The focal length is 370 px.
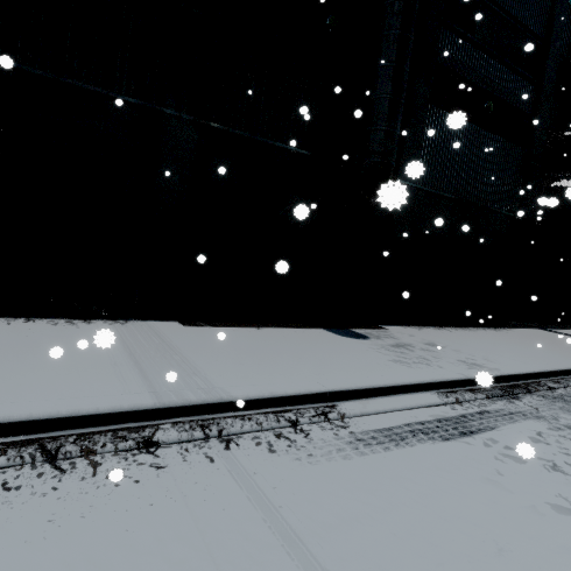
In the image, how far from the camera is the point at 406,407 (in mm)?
6474

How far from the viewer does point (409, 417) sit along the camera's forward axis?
20.3 feet

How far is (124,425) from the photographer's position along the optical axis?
4.25 metres

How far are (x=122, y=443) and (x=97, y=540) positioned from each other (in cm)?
120

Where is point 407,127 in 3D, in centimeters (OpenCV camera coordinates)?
(398, -528, 1248)

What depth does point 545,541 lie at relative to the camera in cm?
382

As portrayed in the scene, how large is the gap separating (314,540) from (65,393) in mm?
3184

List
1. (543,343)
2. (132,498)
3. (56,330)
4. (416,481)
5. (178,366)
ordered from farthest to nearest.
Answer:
(543,343), (56,330), (178,366), (416,481), (132,498)

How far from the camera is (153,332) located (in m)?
7.68

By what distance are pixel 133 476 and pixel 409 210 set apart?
12.0 m

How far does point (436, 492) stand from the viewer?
14.0ft

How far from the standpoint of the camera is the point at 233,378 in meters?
5.81

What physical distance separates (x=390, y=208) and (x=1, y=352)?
6.01 m

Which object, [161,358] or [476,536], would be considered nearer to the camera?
[476,536]

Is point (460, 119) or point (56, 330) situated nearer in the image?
point (460, 119)

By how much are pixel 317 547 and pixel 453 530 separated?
1379mm

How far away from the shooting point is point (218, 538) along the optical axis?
9.97ft

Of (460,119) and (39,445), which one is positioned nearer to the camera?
(460,119)

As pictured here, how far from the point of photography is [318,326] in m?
11.2

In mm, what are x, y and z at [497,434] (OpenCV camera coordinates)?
(3160, 2225, 6150)

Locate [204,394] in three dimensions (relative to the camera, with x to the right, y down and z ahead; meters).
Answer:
(-1.09, 1.42, 4.94)

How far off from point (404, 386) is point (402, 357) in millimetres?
2090

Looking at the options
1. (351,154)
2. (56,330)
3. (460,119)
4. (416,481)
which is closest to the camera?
(460,119)
